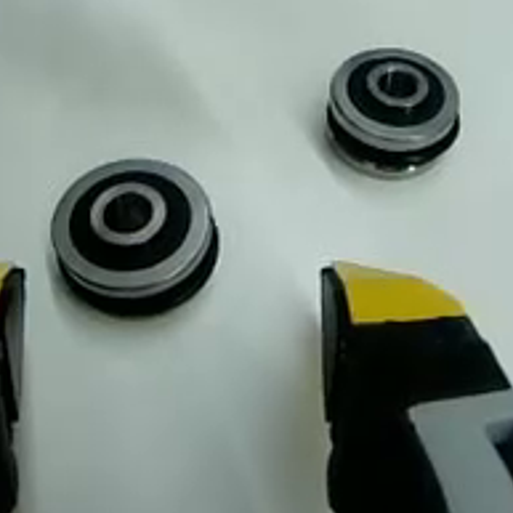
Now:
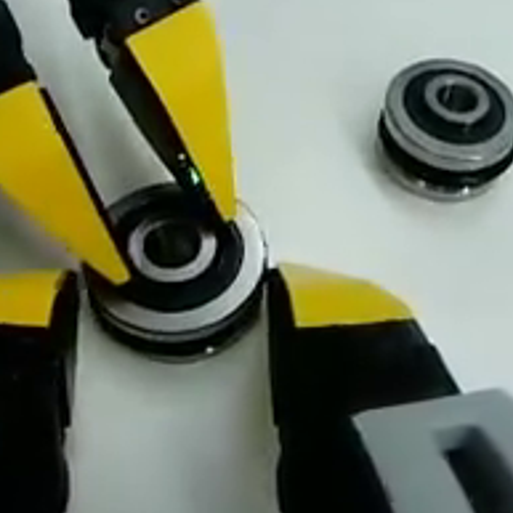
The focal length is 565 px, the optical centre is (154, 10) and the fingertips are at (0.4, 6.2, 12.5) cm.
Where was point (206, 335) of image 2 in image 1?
[157, 291]
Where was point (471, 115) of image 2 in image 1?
[411, 100]
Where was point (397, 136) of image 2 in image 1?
[340, 120]
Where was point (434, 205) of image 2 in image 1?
[379, 183]
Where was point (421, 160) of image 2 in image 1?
[364, 142]
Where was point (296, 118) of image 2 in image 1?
[251, 103]
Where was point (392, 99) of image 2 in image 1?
[336, 86]
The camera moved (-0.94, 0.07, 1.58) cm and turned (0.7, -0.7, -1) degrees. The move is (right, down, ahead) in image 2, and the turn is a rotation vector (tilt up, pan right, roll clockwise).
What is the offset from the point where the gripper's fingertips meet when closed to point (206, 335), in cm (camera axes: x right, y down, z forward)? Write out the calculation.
Same point in image 1: (157, 291)
Lens distortion: too large to triangulate
Depth by eye ≈ 10.3 cm
Right of the camera ≈ 1.1 cm
Down from the camera ≈ 6.7 cm
From the fingertips = (right, down, depth) − fingertips = (1.1, 6.7, 10.3) − (0.4, 6.2, 12.5) = (0.7, 0.5, -2.2) cm
Would closing now pinch that exact spot? yes
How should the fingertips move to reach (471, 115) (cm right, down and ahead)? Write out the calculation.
Same point in image 1: (411, 100)
Lens distortion: too large to triangulate
Depth by eye ≈ 13.3 cm
Right of the camera ≈ 8.5 cm
Down from the camera ≈ 2.8 cm
From the fingertips = (right, down, depth) − fingertips = (8.5, 2.8, 13.3) − (0.4, 6.2, 12.5) = (8.1, -3.4, 0.8) cm
Would closing now pinch that exact spot? no
